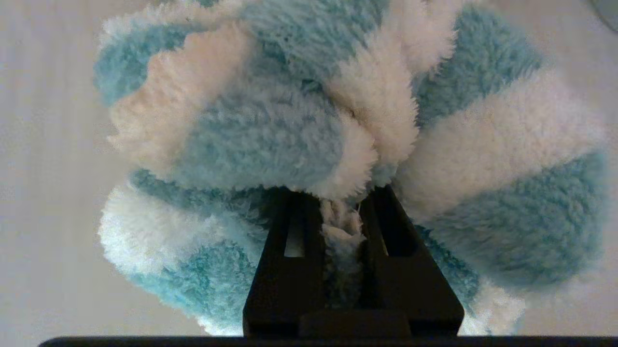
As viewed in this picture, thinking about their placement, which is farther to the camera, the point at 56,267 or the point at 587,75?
the point at 587,75

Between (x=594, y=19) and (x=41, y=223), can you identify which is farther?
(x=594, y=19)

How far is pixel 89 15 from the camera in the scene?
14.9 cm

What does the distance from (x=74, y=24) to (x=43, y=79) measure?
0.030 metres

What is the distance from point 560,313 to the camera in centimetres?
20.5

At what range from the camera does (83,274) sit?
0.141 meters

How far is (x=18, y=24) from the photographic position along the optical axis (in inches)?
5.55

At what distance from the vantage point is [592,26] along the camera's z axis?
0.226m

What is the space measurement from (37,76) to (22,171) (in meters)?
0.044

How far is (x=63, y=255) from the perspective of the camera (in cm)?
13.9

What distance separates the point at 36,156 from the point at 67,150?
0.012 meters

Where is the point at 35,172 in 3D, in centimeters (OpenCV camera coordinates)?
(-12.4, -0.2, 13.9)

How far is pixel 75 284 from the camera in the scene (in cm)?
14.0

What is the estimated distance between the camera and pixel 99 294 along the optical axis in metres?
0.142

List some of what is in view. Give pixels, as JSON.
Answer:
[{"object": "fluffy blue-and-white cloth", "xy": [309, 125]}]

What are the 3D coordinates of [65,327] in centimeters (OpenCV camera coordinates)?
(-10.9, 6.8, 13.8)
